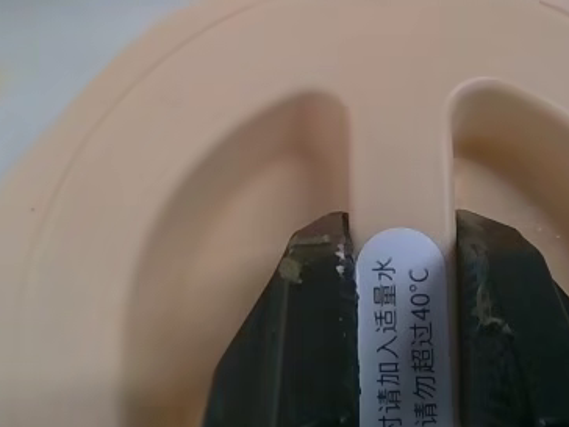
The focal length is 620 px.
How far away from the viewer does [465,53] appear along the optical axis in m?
0.10

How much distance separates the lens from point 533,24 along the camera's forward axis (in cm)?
10.2

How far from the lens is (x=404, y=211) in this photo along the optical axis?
92 mm

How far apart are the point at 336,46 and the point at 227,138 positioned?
24 mm

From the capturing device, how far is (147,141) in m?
0.10

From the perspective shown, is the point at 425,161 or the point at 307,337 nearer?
the point at 307,337

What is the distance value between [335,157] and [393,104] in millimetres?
14

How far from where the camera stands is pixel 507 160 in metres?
0.11

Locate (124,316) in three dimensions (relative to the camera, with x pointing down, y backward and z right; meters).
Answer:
(0.016, -0.097, -0.024)

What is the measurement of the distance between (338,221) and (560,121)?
42 mm

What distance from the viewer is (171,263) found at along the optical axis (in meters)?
0.11

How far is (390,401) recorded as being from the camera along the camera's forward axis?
0.08m

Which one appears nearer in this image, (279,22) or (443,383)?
(443,383)

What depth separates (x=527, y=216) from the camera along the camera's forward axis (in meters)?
0.11

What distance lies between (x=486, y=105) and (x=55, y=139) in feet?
0.24

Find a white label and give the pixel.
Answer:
[400, 377]

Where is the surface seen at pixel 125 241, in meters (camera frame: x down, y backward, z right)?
(0.004, -0.100, -0.025)
